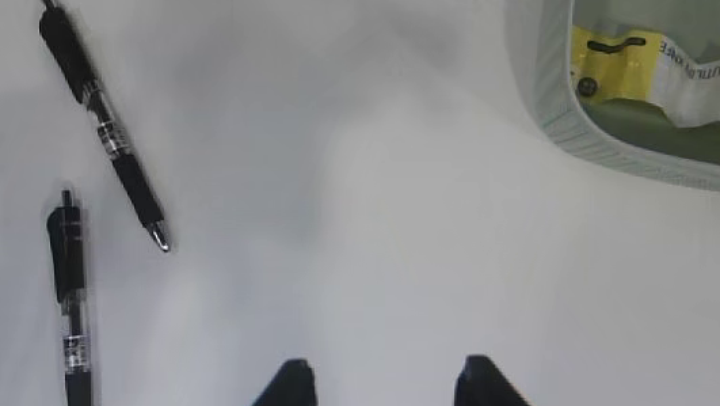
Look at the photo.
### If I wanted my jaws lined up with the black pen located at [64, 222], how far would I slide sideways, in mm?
Left: 159 mm

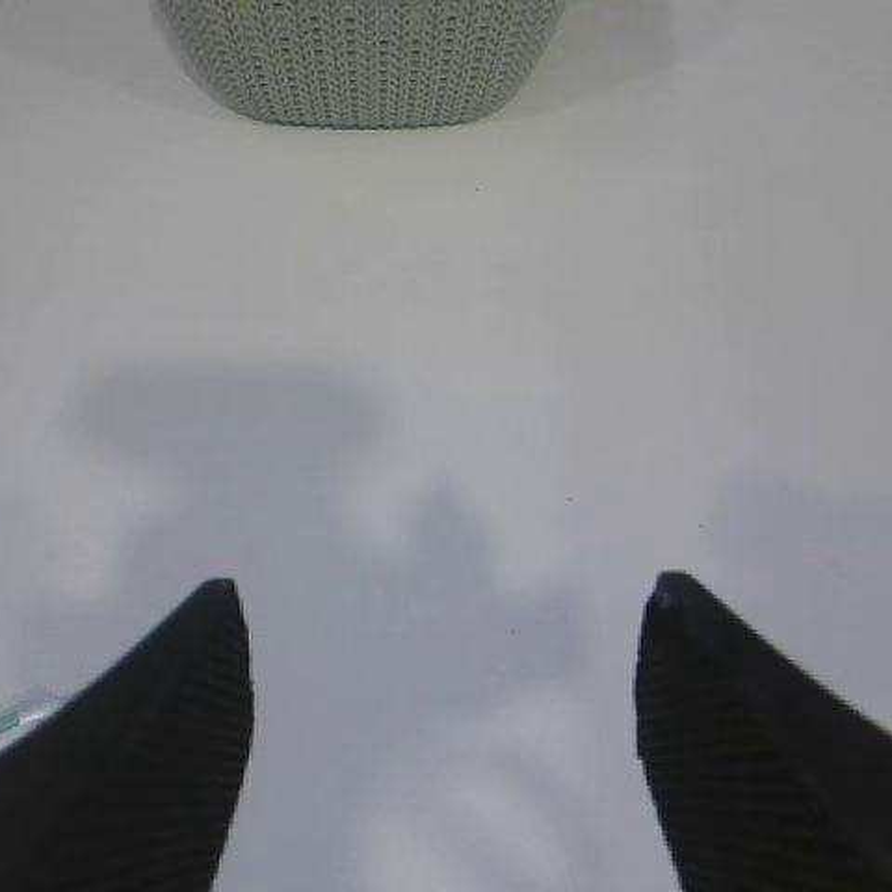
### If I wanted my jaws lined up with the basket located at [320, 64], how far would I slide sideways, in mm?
Left: 35 mm

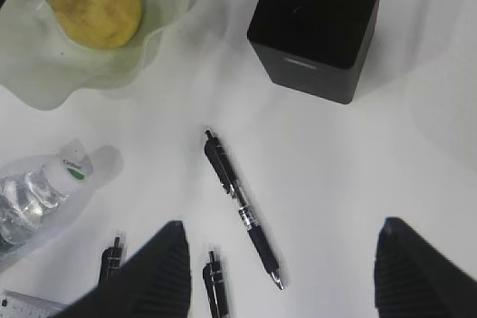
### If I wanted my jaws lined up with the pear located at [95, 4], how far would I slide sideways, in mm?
Left: 145 mm

